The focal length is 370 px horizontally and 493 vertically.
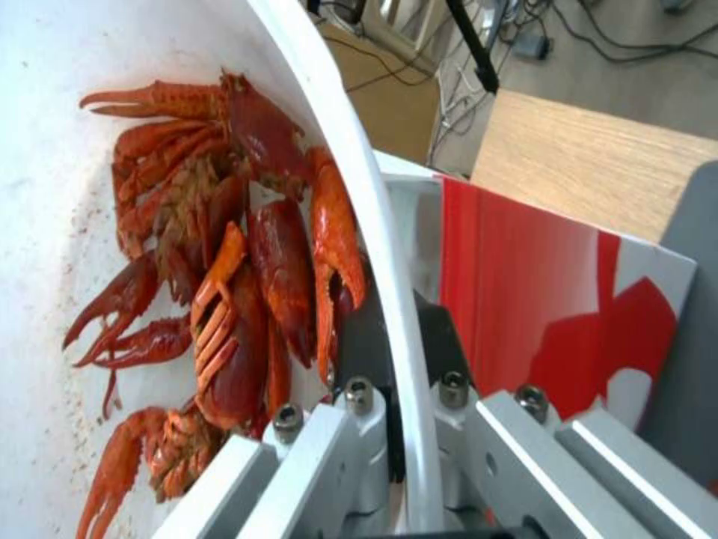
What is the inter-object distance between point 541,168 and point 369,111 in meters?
1.228

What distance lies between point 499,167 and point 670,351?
0.256 meters

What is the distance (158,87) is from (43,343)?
117 mm

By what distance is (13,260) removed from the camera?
0.585 feet

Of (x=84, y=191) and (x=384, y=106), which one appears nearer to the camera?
(x=84, y=191)

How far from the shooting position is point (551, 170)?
0.443m

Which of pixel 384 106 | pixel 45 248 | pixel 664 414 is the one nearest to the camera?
pixel 45 248

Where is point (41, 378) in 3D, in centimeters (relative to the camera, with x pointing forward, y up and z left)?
(18.6, -4.1, 16.4)

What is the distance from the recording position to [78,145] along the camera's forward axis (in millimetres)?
177

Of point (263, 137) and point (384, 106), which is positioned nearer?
point (263, 137)

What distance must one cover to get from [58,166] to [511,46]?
1.622 metres

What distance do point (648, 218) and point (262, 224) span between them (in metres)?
0.380

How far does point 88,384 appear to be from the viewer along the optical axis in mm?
191

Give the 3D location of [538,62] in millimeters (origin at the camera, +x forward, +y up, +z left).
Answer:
(1387, 600, -686)

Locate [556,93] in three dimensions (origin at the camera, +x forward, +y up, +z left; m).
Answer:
(1.318, 0.486, -0.717)

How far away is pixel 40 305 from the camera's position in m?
0.186

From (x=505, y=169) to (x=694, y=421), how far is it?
0.942 feet

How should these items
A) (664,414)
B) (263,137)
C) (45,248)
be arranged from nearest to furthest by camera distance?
(263,137)
(45,248)
(664,414)

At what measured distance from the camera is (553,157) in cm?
44.3

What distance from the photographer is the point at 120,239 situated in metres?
0.185

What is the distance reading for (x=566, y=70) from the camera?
1298 millimetres

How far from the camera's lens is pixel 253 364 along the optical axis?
15.3cm
